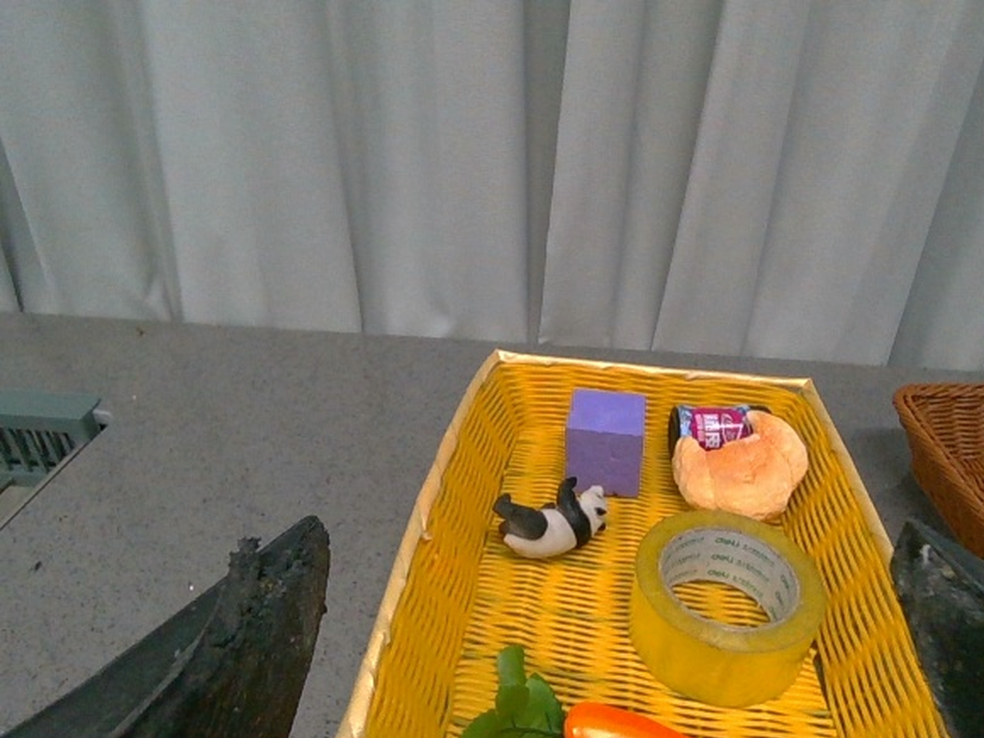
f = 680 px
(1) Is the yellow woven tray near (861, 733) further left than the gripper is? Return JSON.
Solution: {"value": false}
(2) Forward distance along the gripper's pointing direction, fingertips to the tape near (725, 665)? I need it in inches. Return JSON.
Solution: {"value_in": 6.4}
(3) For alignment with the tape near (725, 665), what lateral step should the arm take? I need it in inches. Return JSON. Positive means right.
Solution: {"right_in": 3.4}
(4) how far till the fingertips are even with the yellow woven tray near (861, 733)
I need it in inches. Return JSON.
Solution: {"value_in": 5.6}
